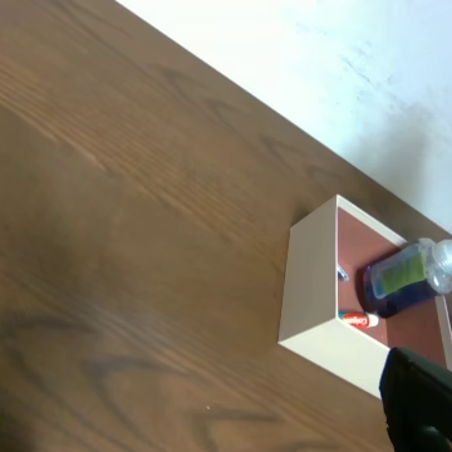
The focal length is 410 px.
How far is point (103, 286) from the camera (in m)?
0.404
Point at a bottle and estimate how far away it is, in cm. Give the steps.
Pixel: (411, 276)
Endpoints: (412, 244), (433, 296)
Size in pixels = √((433 - 412)² + (296 - 244)²) = 56 px
Real size ≈ 7.0 cm
Depth = focal length · real size / size in pixels = 410 · 7.0 / 56 = 51.2 cm
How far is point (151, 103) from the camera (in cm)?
58.3
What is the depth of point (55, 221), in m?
0.414
